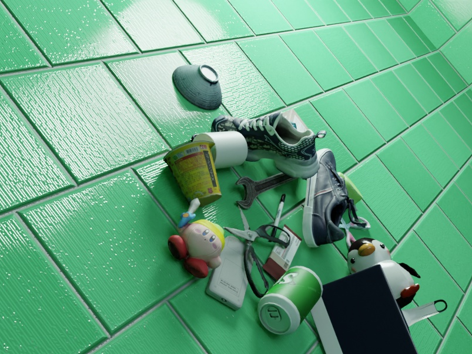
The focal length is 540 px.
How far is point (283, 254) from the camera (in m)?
1.169
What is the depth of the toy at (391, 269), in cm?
127.3
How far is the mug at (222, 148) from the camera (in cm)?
118.4
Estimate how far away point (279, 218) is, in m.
1.234
